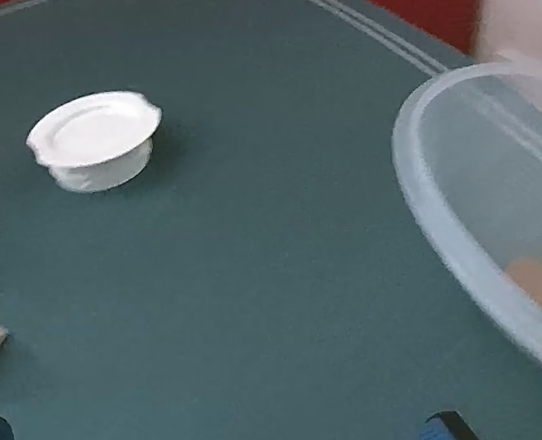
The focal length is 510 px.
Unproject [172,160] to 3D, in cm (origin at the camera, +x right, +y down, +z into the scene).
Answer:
(-4.9, -3.0, 25.2)

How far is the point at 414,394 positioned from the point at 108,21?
409 millimetres

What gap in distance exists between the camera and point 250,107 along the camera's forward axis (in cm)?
28.8

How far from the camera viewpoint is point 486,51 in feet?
3.019

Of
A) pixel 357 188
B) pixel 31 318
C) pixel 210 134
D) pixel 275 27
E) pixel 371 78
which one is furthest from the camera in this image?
pixel 275 27

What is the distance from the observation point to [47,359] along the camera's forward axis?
165 millimetres

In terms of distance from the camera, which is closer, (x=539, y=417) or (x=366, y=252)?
(x=539, y=417)

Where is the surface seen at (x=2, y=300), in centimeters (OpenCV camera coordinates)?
(-10.9, 3.2, 18.6)

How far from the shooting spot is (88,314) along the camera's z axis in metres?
0.181

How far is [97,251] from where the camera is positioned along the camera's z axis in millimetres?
206

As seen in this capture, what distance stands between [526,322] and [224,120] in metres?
0.195

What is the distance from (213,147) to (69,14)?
31.4 centimetres

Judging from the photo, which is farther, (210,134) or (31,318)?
(210,134)

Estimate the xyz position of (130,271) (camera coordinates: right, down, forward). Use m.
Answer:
(-0.056, 0.020, 0.196)

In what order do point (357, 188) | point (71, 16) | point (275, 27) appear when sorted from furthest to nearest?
point (71, 16), point (275, 27), point (357, 188)

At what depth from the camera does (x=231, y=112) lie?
0.285m

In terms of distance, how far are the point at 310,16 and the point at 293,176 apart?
0.218 m

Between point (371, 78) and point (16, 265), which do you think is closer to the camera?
point (16, 265)

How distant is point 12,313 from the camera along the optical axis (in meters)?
0.181

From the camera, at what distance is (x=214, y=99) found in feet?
0.974

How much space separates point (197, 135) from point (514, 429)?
206mm

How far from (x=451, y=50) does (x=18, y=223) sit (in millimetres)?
308

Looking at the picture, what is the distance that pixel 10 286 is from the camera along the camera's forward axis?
191mm
